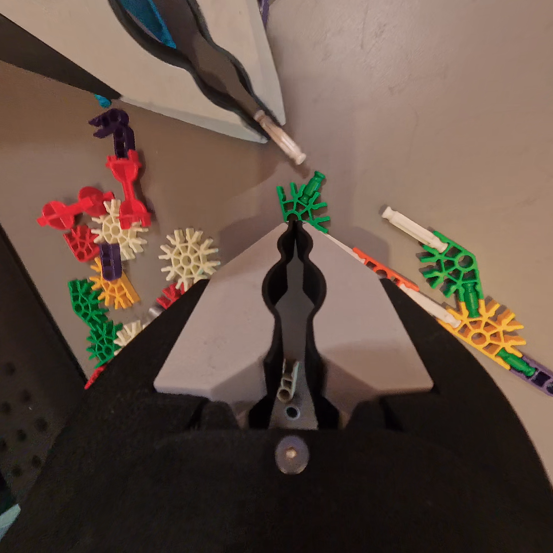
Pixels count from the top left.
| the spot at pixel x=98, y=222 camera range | 19.8 centimeters |
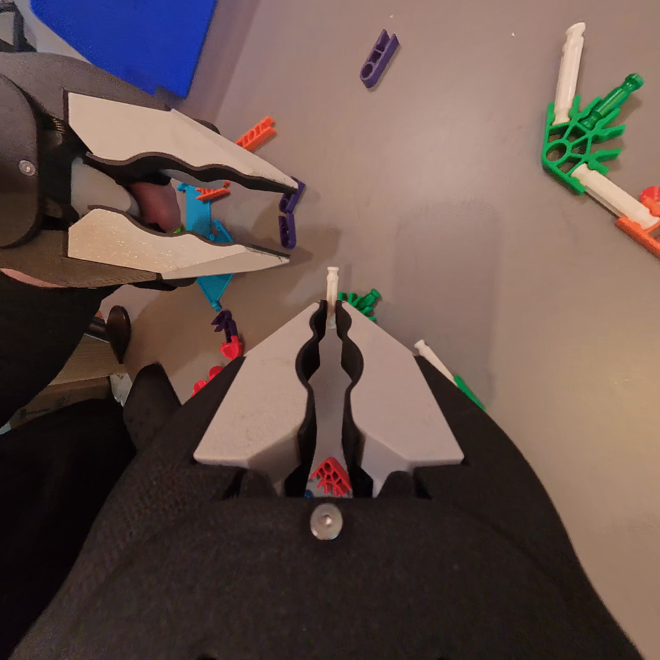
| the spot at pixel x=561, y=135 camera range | 11.4 centimeters |
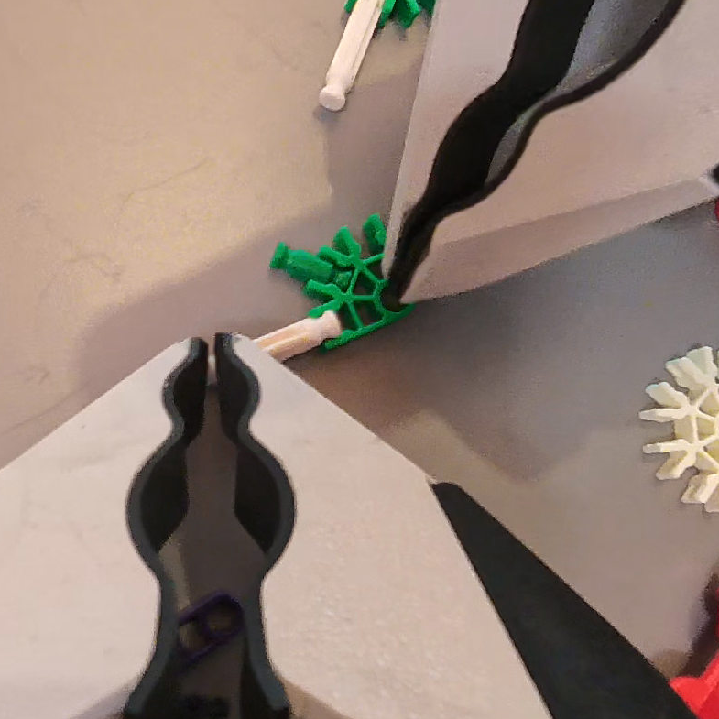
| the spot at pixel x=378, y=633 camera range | 7.5 centimeters |
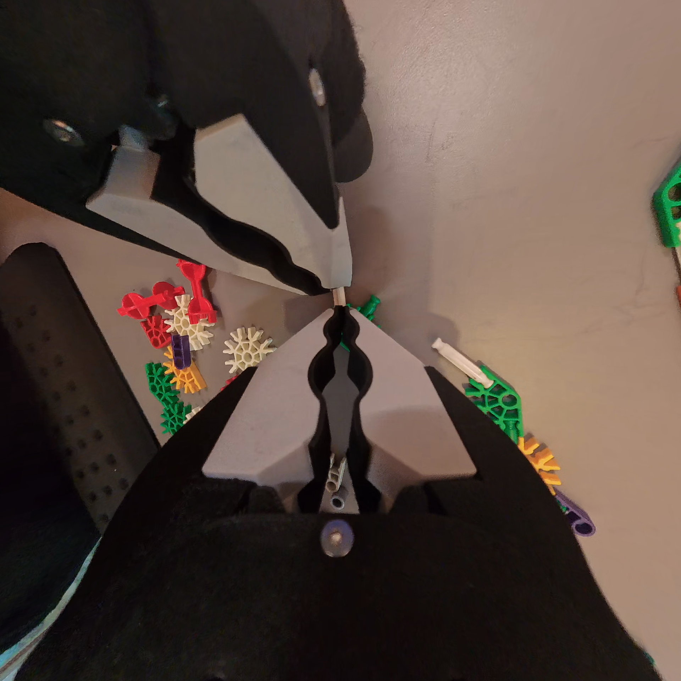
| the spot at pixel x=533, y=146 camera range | 12.0 centimeters |
